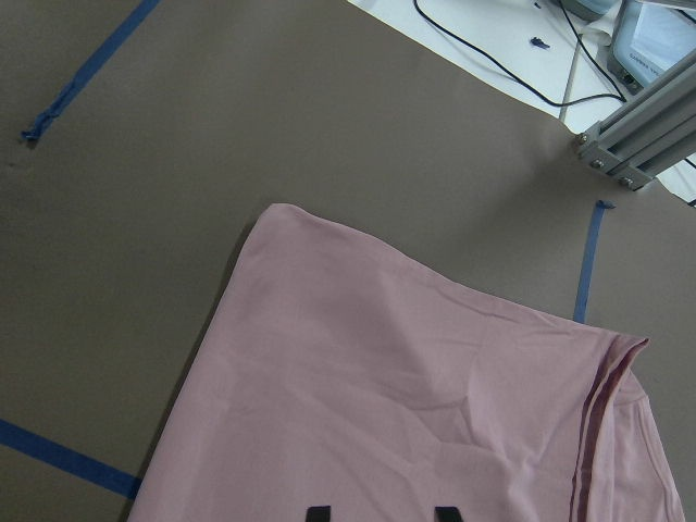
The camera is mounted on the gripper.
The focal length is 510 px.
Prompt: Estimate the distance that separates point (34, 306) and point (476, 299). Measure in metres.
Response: 0.283 m.

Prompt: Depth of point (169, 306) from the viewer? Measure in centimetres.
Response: 30.1 cm.

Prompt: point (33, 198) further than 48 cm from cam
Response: No.

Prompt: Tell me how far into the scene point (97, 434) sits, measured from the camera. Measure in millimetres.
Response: 266 mm.

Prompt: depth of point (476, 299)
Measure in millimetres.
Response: 371 mm.

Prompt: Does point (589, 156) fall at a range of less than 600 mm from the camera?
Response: Yes.

